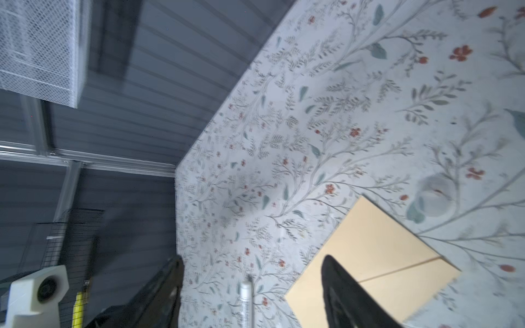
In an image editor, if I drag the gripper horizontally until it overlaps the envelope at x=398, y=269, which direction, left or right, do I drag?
right

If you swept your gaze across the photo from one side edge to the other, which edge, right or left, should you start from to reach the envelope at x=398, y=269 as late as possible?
left

